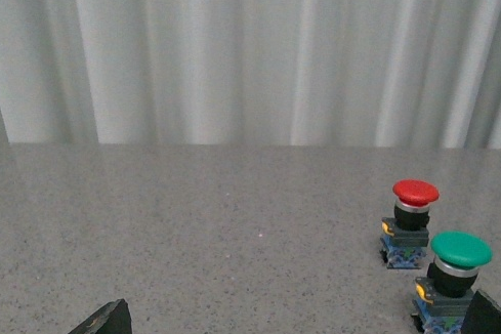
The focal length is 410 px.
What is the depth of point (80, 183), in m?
0.542
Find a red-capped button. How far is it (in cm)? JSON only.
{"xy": [414, 192], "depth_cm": 34.6}
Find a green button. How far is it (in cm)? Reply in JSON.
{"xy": [460, 248], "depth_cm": 27.1}
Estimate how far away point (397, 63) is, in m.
0.614
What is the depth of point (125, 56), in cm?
61.8
